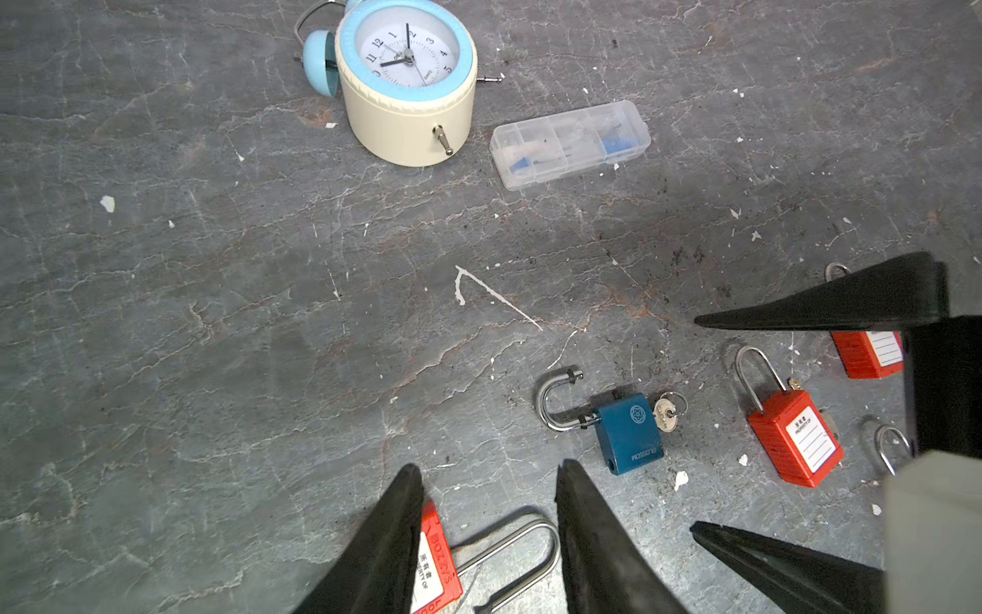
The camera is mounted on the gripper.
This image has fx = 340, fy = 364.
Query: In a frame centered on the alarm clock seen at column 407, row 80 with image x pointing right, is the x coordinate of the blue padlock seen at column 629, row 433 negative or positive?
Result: positive
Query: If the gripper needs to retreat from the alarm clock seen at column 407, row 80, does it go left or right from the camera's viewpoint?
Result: right
